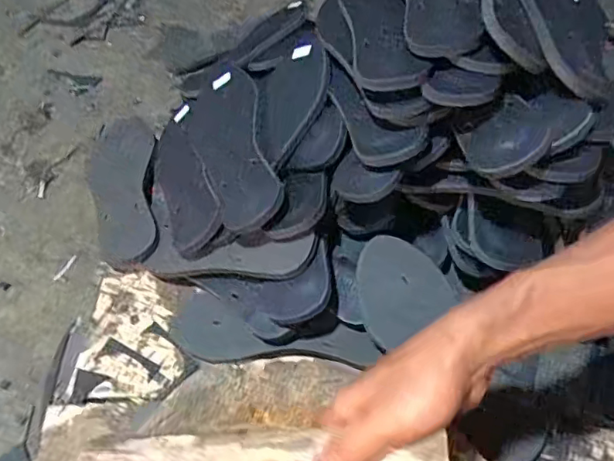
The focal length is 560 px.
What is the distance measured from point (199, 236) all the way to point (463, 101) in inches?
11.25

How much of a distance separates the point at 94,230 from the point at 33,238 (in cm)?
7.2

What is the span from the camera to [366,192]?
560 mm

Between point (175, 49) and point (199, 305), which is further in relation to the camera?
point (175, 49)

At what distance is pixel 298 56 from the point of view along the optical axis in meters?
0.60

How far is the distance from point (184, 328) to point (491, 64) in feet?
1.26

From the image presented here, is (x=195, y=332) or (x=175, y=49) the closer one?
(x=195, y=332)

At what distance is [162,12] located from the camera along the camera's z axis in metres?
0.89

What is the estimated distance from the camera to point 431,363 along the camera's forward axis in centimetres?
34.1

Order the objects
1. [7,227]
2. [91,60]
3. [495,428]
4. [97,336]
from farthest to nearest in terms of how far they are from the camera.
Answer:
[91,60] > [7,227] > [97,336] > [495,428]

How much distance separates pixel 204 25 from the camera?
866mm

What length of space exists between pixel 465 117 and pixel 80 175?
0.48m

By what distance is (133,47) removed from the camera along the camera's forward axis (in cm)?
84.2

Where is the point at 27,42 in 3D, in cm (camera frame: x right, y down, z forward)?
(-42.4, -28.5, 84.6)

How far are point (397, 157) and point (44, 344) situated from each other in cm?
40.7

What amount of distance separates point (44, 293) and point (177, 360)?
18.1cm

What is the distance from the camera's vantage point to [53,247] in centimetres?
64.7

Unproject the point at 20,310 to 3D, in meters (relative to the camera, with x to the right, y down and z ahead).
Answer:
(-0.310, 0.087, 0.604)

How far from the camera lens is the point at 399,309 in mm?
534

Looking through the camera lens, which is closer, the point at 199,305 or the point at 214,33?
the point at 199,305

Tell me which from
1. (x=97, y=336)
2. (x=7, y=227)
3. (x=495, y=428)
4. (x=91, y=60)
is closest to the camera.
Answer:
(x=495, y=428)

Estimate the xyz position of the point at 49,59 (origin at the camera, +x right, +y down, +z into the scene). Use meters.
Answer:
(-0.381, -0.253, 0.826)

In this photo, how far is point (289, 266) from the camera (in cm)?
53.7
